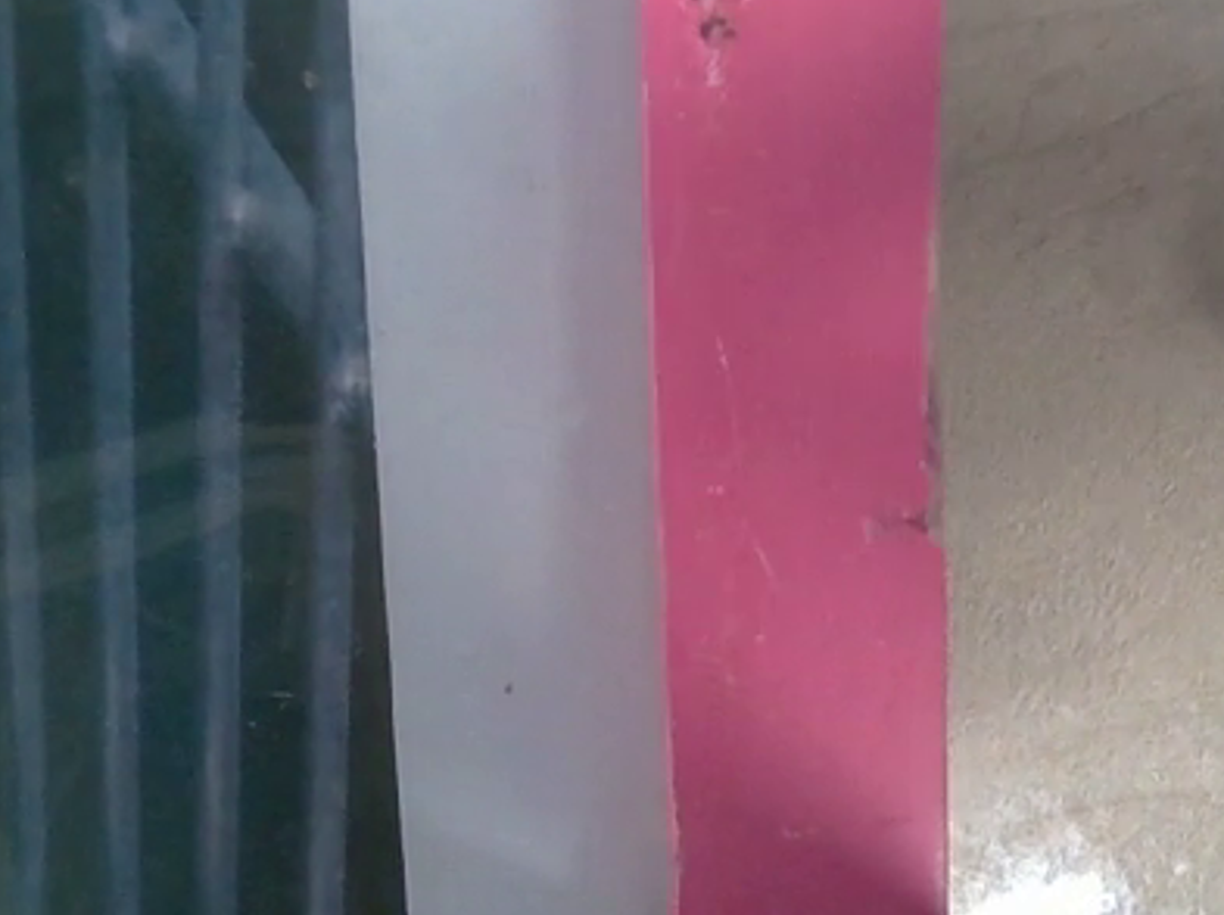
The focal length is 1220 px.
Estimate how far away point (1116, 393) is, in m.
0.129
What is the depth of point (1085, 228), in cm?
12.6
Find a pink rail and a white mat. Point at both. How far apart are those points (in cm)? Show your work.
Pink rail: pixel (798, 536), depth: about 8.1 cm
White mat: pixel (496, 474), depth: about 11.1 cm
Gap across the image: about 2.8 cm
Depth gap = 11.1 - 8.1 = 3.0 cm
Distance = sqrt(gap across the image^2 + depth gap^2) = sqrt(2.8^2 + 3.0^2) = 4.1 cm
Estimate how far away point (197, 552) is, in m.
0.107
